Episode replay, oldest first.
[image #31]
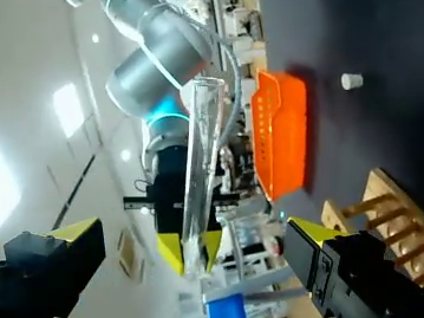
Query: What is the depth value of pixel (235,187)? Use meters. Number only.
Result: 2.53
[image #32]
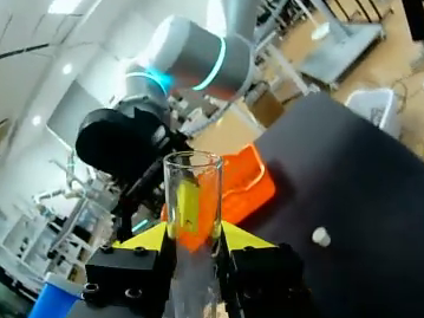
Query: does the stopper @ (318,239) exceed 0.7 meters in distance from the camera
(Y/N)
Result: N.
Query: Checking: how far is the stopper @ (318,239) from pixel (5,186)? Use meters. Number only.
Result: 5.52
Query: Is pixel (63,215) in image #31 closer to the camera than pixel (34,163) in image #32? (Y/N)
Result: Y.
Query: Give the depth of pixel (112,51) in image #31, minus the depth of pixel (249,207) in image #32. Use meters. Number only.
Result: 4.12
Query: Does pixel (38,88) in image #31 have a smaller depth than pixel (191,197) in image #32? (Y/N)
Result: N.
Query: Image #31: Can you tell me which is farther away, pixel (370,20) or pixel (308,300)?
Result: pixel (308,300)
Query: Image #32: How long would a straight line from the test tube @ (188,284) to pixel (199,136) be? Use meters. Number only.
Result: 3.77
